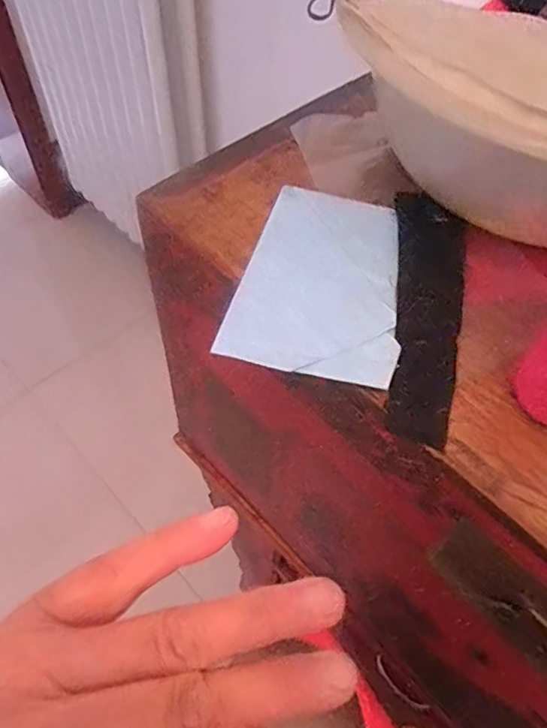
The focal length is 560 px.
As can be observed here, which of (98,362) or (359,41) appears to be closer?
(359,41)

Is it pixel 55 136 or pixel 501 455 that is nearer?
pixel 501 455

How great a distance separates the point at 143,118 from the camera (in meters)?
1.546

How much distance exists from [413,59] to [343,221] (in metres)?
0.110

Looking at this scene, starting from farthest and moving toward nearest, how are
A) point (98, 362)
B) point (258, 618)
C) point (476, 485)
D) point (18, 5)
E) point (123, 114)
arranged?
point (98, 362), point (123, 114), point (18, 5), point (476, 485), point (258, 618)

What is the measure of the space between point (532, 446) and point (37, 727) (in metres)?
0.268

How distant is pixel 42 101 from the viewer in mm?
1533

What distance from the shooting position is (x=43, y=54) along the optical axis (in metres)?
1.423

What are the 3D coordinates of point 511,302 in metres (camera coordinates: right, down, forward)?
(0.155, -0.040, 0.368)

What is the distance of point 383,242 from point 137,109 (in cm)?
138.7

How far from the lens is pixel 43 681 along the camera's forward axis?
0.147 m

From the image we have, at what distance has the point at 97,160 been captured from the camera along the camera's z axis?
5.265 feet

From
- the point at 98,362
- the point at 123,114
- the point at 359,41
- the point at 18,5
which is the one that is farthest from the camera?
the point at 98,362

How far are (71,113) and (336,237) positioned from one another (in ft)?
4.658

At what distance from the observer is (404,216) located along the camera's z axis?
0.404m

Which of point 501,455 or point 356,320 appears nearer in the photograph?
point 501,455

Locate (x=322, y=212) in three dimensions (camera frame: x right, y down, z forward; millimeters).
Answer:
(36, -109, 408)

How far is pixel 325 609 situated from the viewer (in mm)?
161

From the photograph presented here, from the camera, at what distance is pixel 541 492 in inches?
11.65

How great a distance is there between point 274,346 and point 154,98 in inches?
53.22

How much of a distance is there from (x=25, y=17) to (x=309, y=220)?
4.367 ft

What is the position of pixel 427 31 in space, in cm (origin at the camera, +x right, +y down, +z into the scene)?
(9.3, -20.2, 34.2)

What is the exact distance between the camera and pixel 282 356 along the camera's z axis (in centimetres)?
33.5
